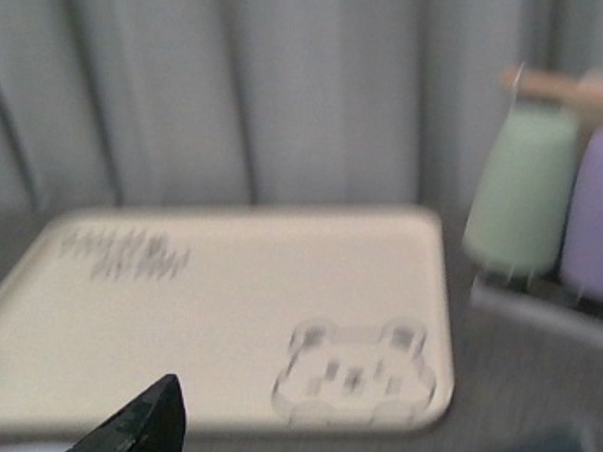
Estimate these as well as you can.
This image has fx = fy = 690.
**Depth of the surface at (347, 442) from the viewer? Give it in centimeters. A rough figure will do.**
~46 centimeters

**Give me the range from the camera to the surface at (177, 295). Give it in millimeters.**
~616 millimeters

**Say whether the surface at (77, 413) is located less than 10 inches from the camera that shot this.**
nope

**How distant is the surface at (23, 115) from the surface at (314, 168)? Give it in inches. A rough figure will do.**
~11 inches

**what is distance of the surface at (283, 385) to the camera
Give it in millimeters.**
~506 millimeters

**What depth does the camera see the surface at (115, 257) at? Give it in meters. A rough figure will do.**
~0.68 meters

